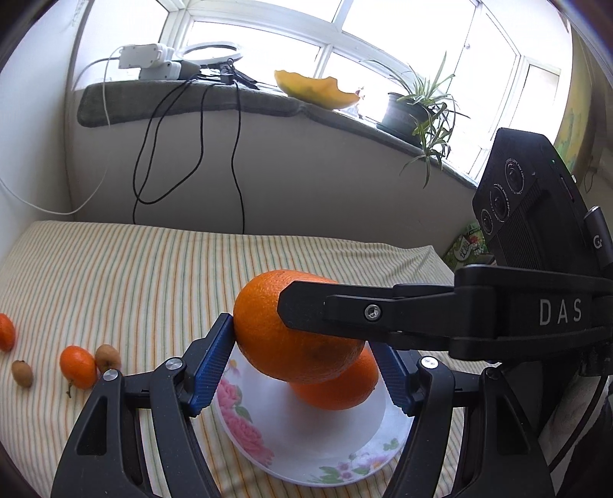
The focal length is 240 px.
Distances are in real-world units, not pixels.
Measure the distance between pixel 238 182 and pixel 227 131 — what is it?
102 mm

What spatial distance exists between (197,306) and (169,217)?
0.262 meters

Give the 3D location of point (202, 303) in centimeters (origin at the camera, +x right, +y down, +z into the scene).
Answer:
(-10.2, 5.1, 22.4)

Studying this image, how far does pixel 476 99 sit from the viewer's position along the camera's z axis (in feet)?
3.535

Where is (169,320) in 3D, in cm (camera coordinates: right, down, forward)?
(-12.8, 6.4, 19.5)

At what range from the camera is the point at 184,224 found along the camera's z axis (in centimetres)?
42.5

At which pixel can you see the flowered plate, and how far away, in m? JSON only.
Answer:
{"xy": [345, 440], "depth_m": 0.146}

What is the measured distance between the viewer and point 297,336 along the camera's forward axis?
0.300 feet

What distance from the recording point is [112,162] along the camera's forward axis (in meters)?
0.295

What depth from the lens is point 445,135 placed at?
1.173 ft

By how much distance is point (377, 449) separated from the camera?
0.131m

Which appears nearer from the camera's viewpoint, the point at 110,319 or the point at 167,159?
the point at 110,319

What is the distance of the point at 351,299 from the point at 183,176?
15.53 inches

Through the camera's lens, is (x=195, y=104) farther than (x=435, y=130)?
No

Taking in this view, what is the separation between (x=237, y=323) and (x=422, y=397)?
84 millimetres

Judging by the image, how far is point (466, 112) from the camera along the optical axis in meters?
1.139

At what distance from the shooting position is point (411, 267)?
0.401 metres

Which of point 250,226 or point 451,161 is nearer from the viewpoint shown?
point 250,226
